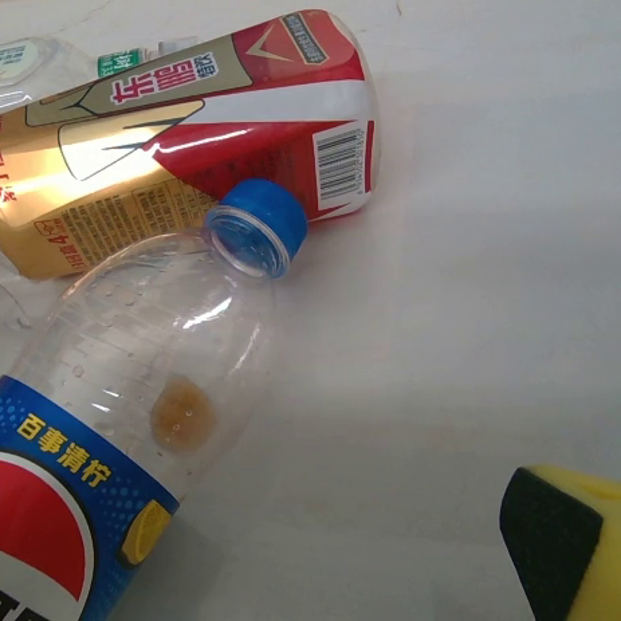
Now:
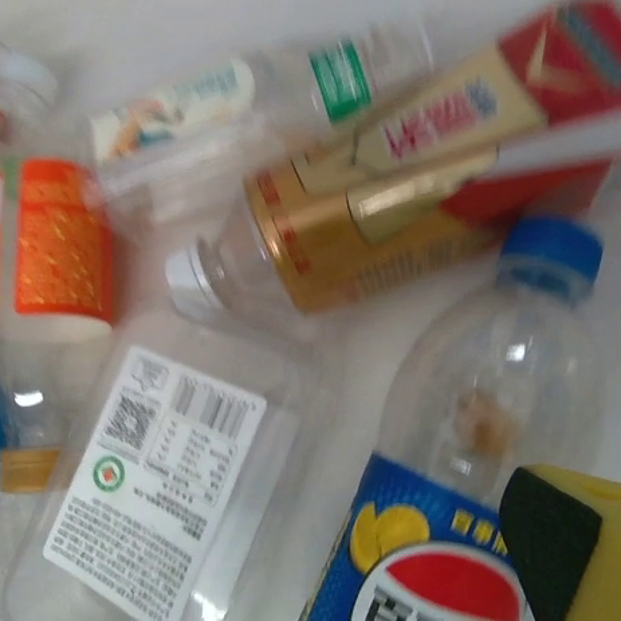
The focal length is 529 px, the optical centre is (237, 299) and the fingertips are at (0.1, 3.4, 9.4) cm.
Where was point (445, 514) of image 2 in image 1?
[17, 417]
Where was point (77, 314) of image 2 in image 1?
out of view
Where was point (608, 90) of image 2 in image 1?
[307, 64]
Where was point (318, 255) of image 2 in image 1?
[22, 184]
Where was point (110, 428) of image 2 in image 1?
out of view
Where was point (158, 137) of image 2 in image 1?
out of view
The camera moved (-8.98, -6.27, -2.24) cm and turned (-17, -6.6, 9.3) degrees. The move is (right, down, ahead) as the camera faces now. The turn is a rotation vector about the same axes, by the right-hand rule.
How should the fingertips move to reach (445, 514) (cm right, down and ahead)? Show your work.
Match in image 1: (17, 417)
Lens distortion: small
Without the rotation = (17, 417) rotated by (17, 6.6, -9.3) degrees = (99, 284)
Parallax in x = 99 - 445 = -346 px
Pixels from centre = 99 - 237 = -138 px
Depth = (focal length * move right - pixels from centre * move ahead) / parallax = (529 * (-8.98) - (-138) * (-2.24)) / (-346) = (-4750.42 - 309.12) / (-346) = -5059.54 / (-346) = 14.6 cm
Right of the camera = (x - centre x) * depth / focal length = (445 - 237) * 14.6 / 529 = 5.7 cm
Down from the camera = (y - centre y) * depth / focal length = (514 - 299) * 14.6 / 529 = 5.9 cm
From the fingertips = (right, down, depth) - fingertips = (5.7, 5.9, 14.6) - (0.1, 3.4, 9.4) = (5.6, 2.5, 5.2) cm
Would the fingertips close on that exact spot? no
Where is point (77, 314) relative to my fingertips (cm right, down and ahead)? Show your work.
Match in image 1: out of view, so can't triangulate
Estimated depth ≈ 23.1 cm
Right of the camera = (x - centre x) * depth / focal length = (77 - 237) * 23.1 / 529 = -7.0 cm
Down from the camera = (y - centre y) * depth / focal length = (314 - 299) * 23.1 / 529 = 0.7 cm
From the fingertips = (right, down, depth) - fingertips = (-7.0, 0.7, 23.1) - (0.1, 3.4, 9.4) = (-7.1, -2.7, 13.7) cm
Would the fingertips close on that exact spot? no
